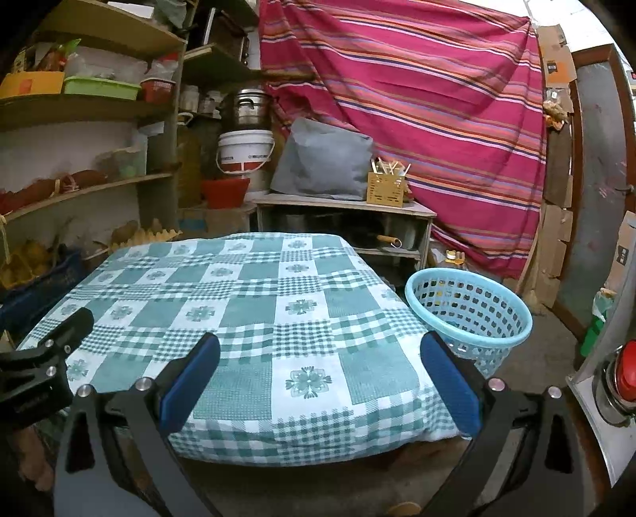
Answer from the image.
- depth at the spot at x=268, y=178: 1211 mm
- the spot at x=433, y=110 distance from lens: 1048 mm
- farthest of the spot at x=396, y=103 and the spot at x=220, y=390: the spot at x=396, y=103
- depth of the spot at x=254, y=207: 1002 mm
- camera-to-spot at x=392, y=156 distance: 1150 mm
